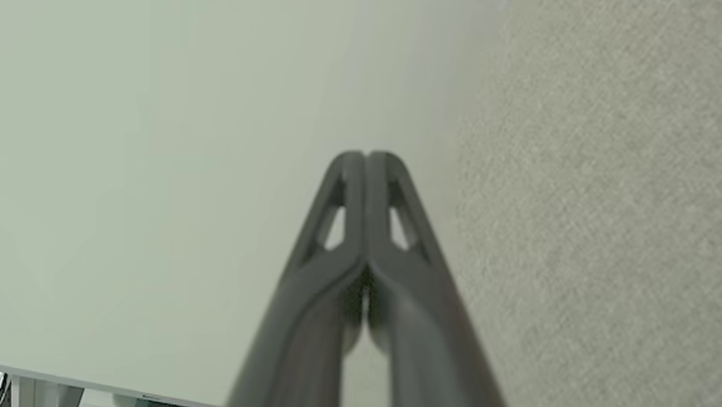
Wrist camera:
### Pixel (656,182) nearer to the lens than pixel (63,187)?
Yes.

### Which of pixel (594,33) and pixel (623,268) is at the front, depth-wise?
Pixel (623,268).

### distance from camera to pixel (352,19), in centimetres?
69.7 cm.

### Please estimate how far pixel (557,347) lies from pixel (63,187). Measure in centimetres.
82.6 cm.

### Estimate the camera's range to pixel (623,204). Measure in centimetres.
21.9 cm.

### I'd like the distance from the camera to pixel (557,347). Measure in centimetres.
23.7 cm.

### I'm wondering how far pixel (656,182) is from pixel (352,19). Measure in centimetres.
54.6 cm.

